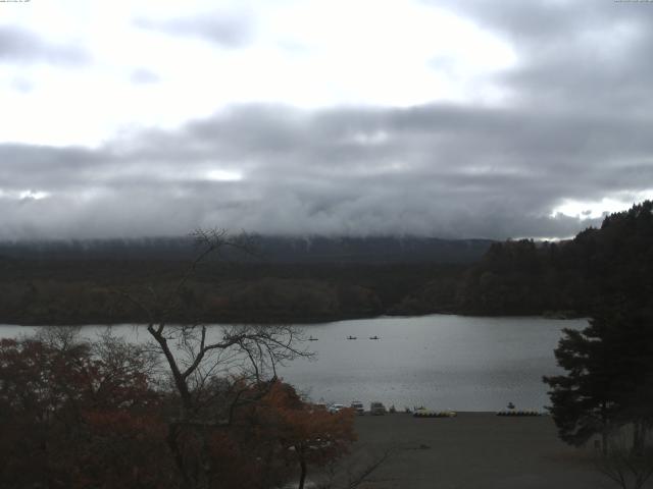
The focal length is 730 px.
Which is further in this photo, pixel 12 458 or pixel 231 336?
pixel 12 458

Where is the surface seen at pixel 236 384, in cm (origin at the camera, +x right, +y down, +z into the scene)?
(-107, 166, 859)

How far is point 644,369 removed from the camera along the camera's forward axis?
19.1m

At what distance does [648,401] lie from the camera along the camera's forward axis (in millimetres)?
17984

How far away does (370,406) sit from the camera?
34.2 metres

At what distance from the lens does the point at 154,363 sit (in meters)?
13.1

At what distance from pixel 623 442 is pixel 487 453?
4777 millimetres

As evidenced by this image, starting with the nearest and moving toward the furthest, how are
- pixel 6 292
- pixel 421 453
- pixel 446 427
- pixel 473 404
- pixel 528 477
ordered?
pixel 528 477 < pixel 421 453 < pixel 446 427 < pixel 473 404 < pixel 6 292

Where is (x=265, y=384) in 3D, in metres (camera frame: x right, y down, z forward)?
(-0.63, 1.46, 7.56)

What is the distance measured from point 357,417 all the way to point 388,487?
1257cm

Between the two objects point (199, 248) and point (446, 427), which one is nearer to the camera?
point (199, 248)

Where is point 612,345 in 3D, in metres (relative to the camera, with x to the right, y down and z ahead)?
(7.76, 2.75, 19.69)

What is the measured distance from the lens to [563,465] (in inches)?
823

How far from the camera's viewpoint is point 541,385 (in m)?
41.0

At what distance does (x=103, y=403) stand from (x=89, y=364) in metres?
1.57

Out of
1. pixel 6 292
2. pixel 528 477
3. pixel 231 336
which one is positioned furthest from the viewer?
pixel 6 292

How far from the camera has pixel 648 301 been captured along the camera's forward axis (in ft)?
94.2

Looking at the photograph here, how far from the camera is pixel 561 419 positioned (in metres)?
20.3

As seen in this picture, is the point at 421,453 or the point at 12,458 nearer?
the point at 12,458

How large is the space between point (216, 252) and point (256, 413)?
2.25m

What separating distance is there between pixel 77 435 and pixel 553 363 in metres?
43.3

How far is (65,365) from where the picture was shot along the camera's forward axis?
12820 mm

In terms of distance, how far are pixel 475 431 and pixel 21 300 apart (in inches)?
2198
